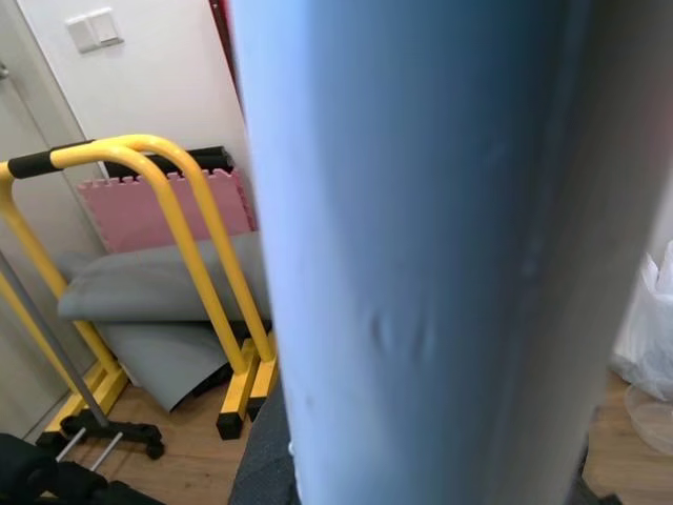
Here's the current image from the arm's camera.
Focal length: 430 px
Which is nearer in depth, the spot at (647, 115) or the spot at (100, 35)?
[1] the spot at (647, 115)
[2] the spot at (100, 35)
[1] the spot at (647, 115)
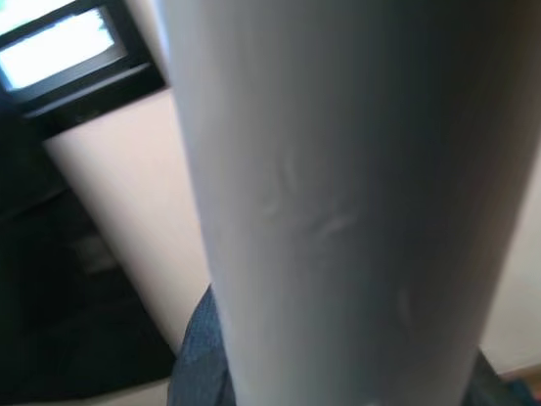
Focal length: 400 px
Which is nearer in depth, the spot at (382, 199) or the spot at (128, 187)?
[1] the spot at (128, 187)
[2] the spot at (382, 199)
[2] the spot at (382, 199)
